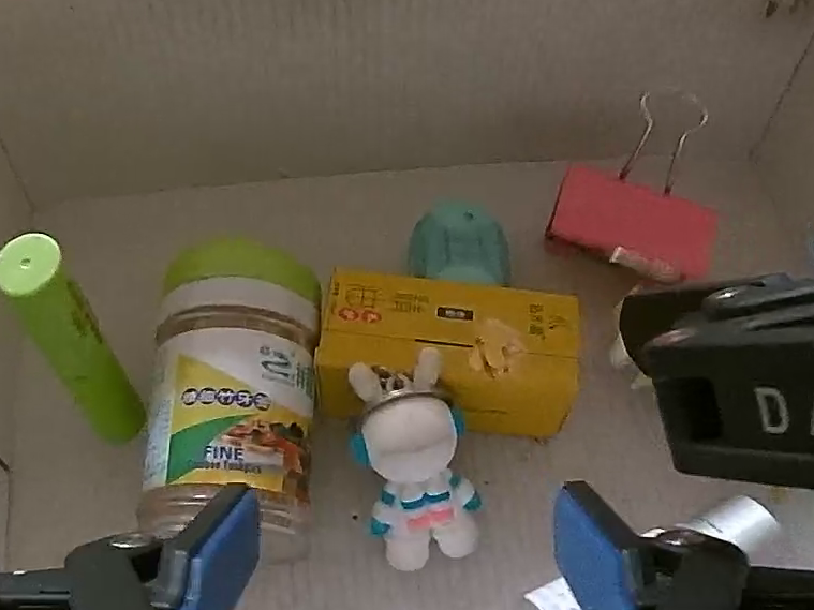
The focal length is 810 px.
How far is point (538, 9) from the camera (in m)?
0.225
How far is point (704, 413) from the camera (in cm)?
10.6
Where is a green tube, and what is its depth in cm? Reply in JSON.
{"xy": [31, 278], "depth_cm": 16.1}
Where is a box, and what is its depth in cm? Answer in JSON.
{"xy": [508, 345], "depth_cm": 21.2}
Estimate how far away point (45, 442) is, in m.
0.223
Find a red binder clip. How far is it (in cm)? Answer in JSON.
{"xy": [645, 229], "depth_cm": 23.5}
